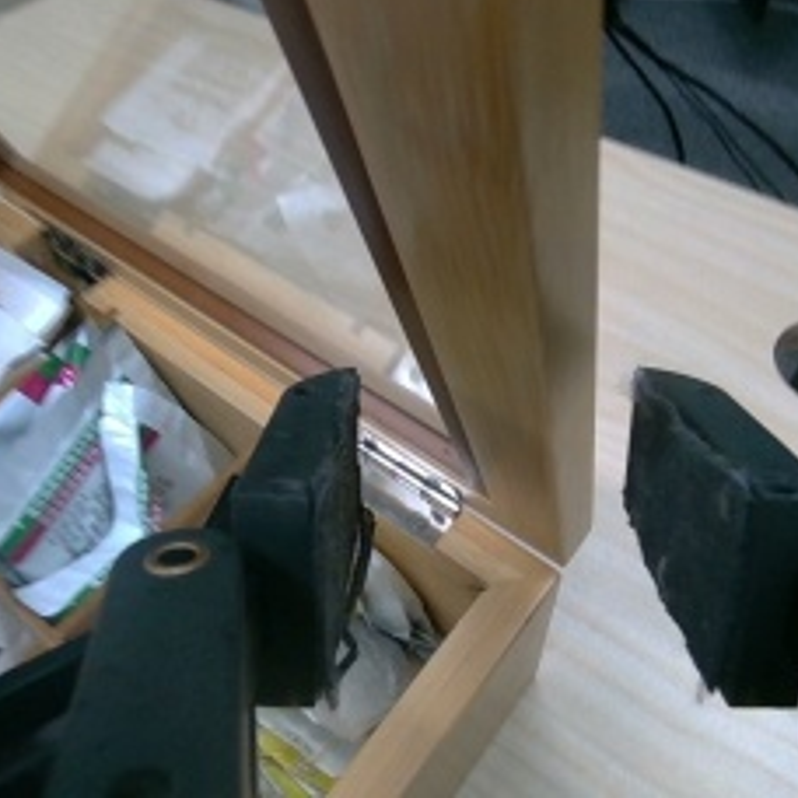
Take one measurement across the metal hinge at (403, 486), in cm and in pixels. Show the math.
True size ≈ 1.5 cm
Endpoints: (384, 515), (419, 463)
Apparent size = √((419 - 384)² + (515 - 463)²) = 63 px
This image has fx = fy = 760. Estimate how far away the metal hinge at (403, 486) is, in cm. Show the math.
Depth = focal length × true size / apparent size = 760 × 1.5 / 63 = 18.1 cm
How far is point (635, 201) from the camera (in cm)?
36.8
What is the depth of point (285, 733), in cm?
17.6
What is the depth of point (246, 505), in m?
0.070
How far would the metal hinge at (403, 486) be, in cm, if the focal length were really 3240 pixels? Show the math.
Depth = focal length × true size / apparent size = 3240 × 1.5 / 63 = 77.1 cm
